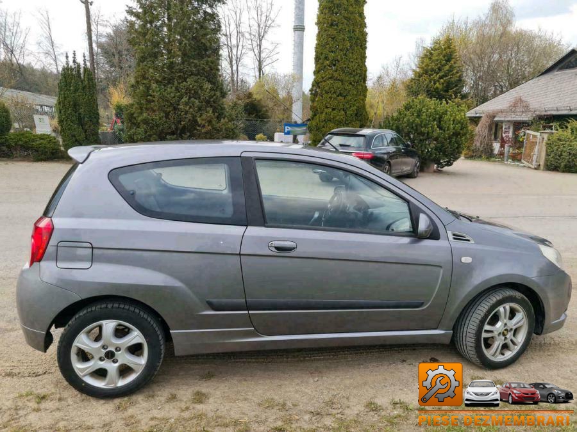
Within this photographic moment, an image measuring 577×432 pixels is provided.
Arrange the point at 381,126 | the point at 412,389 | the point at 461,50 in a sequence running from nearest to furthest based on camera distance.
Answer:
the point at 412,389, the point at 381,126, the point at 461,50

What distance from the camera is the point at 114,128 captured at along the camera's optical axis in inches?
746

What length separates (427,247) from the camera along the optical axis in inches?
122

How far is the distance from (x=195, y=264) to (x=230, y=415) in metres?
0.96

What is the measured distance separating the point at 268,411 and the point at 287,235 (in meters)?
1.12

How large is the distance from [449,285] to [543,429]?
101 centimetres

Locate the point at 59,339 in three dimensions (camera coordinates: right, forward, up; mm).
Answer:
(-1429, 2775, -773)

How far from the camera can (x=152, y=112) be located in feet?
48.8

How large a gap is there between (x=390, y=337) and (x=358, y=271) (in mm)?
609

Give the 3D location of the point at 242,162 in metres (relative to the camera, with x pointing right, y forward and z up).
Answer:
(-0.32, 3.04, 0.37)

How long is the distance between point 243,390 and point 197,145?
1.73m

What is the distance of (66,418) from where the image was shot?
2.69 meters

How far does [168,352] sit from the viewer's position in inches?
140

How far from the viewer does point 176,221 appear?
2.87 metres

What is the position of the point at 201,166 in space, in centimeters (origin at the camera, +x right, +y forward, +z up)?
(-59, 304, 34)

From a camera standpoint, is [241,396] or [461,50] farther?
[461,50]

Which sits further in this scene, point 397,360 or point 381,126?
point 381,126

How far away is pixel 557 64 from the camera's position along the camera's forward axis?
29375 millimetres

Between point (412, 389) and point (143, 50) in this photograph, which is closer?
point (412, 389)

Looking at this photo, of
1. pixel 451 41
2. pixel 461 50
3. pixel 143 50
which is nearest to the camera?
pixel 143 50

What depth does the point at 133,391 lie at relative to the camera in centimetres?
291

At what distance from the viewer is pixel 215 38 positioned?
49.5ft

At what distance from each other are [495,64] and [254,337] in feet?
139
